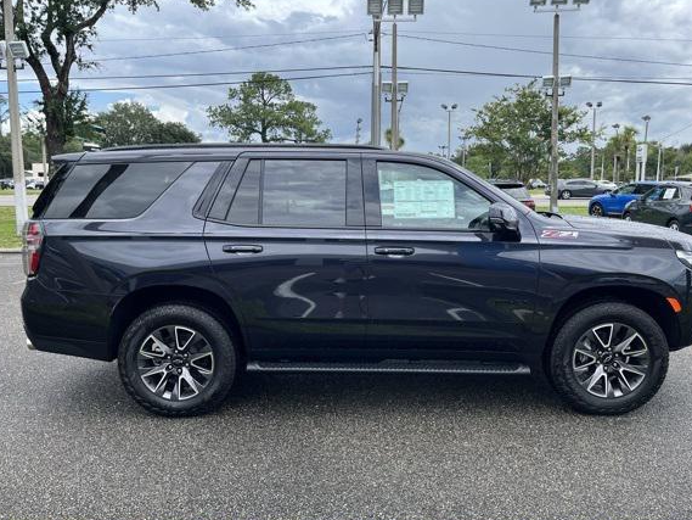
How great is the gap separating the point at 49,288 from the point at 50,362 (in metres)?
1.67

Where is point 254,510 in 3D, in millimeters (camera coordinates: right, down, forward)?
(-453, 1244, 2960)

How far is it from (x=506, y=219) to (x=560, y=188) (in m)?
37.8

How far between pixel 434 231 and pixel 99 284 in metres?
2.30

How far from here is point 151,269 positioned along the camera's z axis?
402 cm

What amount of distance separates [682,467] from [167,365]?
3287mm

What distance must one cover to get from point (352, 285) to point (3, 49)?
15.0 metres

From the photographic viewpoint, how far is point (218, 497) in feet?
10.2

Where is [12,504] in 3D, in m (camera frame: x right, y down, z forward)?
(-1.69, 1.24, 3.04)

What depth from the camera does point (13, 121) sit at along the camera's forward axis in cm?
1543

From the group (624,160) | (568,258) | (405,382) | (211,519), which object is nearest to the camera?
(211,519)

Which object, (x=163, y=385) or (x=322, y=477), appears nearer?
(x=322, y=477)

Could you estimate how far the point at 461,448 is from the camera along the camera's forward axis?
3643mm

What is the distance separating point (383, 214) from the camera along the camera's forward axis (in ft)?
13.3

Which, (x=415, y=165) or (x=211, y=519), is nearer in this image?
(x=211, y=519)

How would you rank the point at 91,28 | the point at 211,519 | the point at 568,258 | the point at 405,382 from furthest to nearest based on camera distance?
the point at 91,28 → the point at 405,382 → the point at 568,258 → the point at 211,519

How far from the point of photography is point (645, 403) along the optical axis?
4.18m

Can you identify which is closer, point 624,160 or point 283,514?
point 283,514

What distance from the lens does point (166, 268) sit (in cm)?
401

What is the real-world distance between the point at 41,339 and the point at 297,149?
2.23 m

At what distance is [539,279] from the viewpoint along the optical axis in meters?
3.94

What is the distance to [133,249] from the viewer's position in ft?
13.3

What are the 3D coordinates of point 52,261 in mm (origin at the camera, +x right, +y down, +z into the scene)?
(-2002, 8, 4095)
